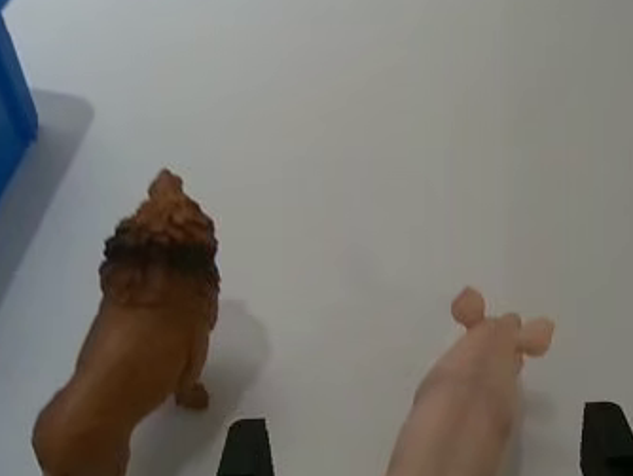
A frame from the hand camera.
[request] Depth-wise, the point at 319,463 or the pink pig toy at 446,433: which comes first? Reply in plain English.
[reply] That would be the pink pig toy at 446,433.
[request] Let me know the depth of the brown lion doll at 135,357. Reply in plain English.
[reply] Looks like 205 mm.
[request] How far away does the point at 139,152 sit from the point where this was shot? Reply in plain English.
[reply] That's 326 mm.
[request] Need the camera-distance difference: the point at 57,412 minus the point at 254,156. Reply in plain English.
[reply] Something like -130 mm.
